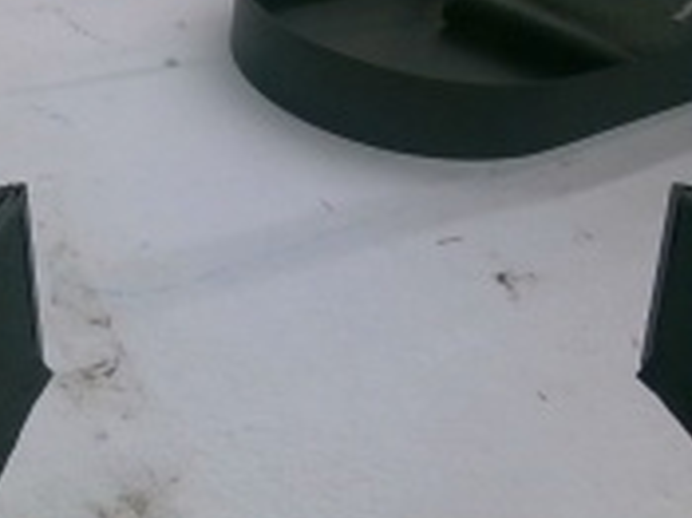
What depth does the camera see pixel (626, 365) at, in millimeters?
237 mm

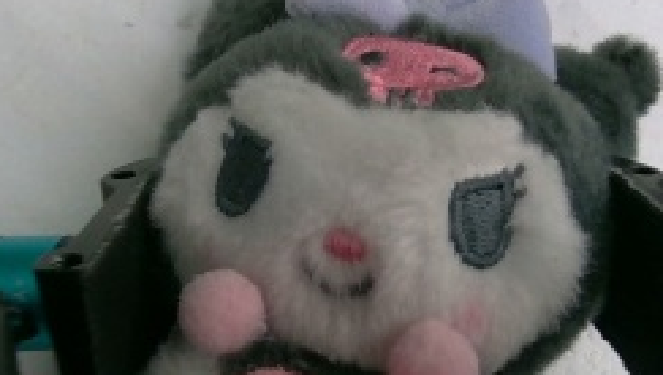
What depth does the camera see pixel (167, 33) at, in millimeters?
122 mm

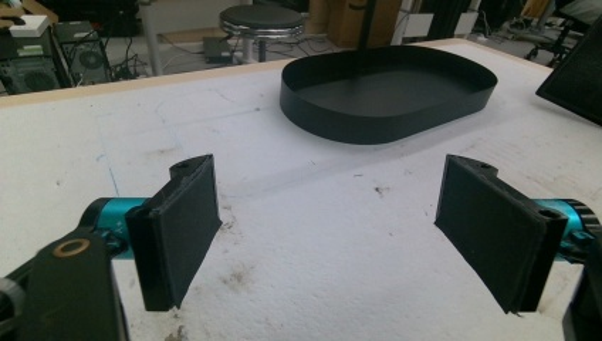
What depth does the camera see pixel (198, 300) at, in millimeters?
157 mm

